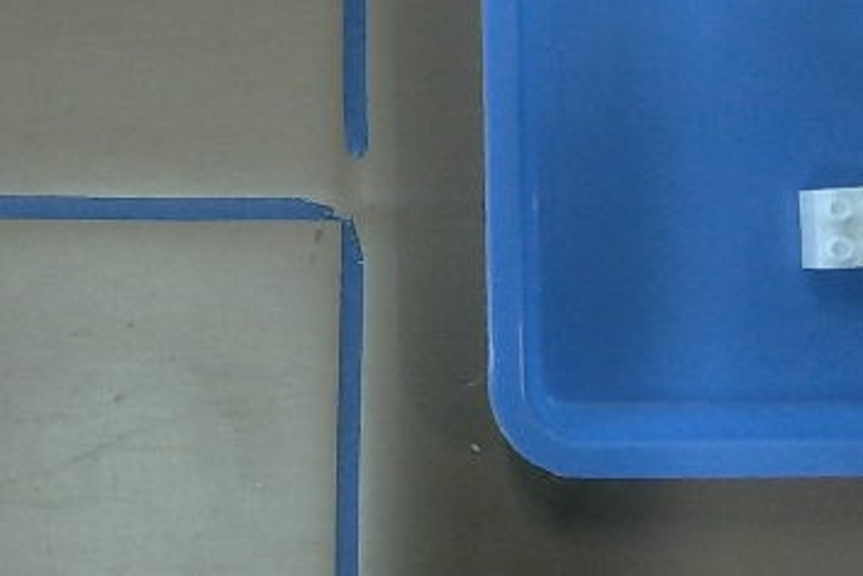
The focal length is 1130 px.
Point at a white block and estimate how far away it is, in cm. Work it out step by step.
Pixel: (844, 223)
Edge pixels: (847, 190), (851, 268)
Span in pixels = sqrt((851 - 847)**2 + (268 - 190)**2) = 78 px
Actual span ~ 3.2 cm
Distance = focal length * actual span / span in pixels = 1130 * 3.2 / 78 = 46.4 cm
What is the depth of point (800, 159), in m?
0.477
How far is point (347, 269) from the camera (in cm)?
49.1
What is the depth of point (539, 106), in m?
0.483
